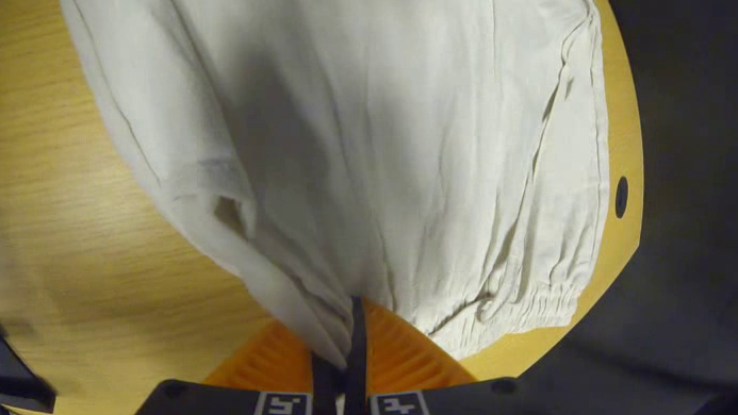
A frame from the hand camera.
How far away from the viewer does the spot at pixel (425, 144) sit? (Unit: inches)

Approx. 5.9 in.

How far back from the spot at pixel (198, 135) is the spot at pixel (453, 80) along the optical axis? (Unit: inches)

Approx. 2.2 in.

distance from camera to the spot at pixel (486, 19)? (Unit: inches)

Approx. 6.3 in.

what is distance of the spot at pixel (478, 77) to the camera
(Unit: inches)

Approx. 6.4 in.

